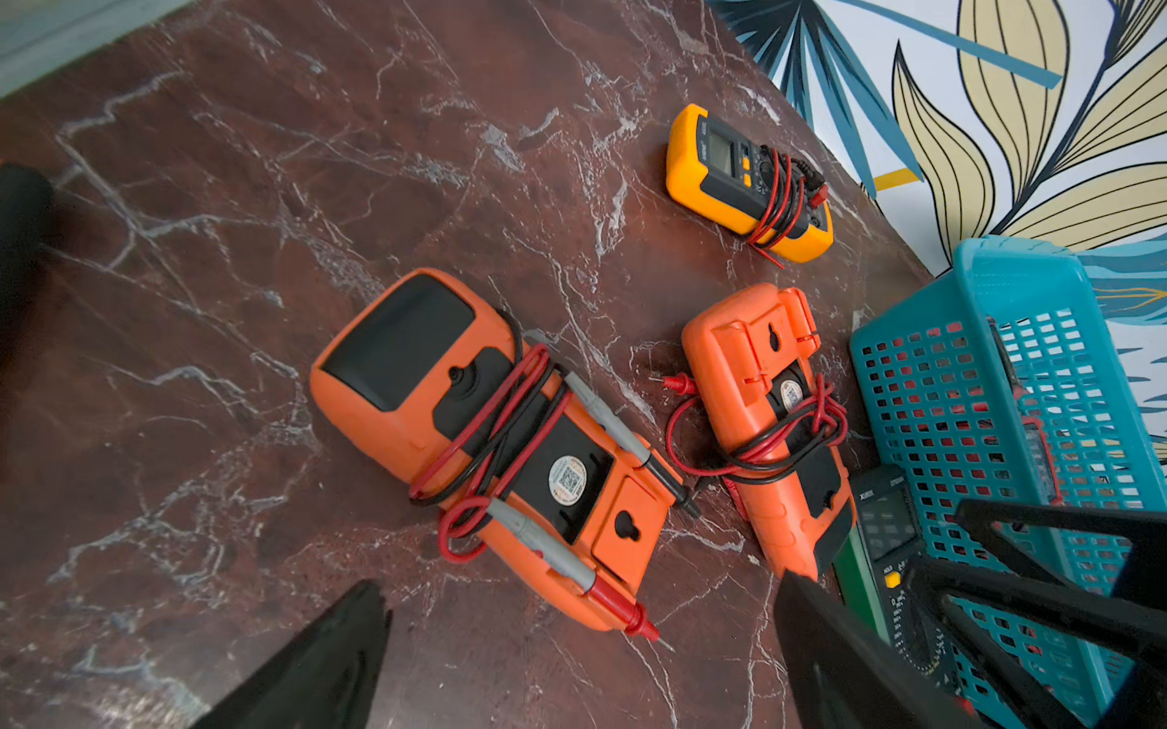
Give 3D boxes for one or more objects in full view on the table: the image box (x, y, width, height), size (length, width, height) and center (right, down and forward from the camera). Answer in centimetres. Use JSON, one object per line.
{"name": "orange multimeter", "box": [311, 269, 366, 363], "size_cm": [16.3, 7.4, 5.0], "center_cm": [-3.5, 3.8, 19.1]}

